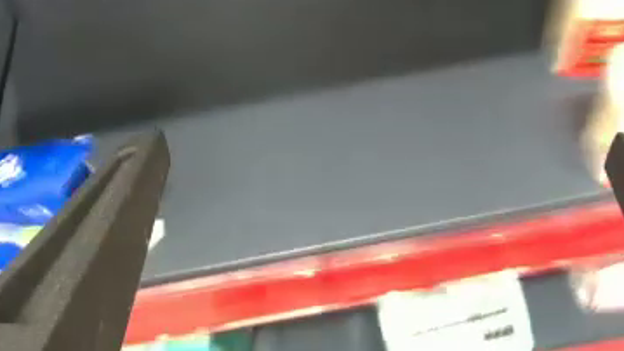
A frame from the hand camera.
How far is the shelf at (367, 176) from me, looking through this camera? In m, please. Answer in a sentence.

It's 0.400 metres away.

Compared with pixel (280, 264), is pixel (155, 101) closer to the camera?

no

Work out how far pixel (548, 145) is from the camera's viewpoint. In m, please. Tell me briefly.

Roughly 0.392 metres.

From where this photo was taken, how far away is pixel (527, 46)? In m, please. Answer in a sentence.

I'd say 0.451 metres.

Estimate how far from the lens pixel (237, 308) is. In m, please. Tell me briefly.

Roughly 0.380 metres.

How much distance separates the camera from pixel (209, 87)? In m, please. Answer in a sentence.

The camera is 0.469 metres from pixel (209, 87).

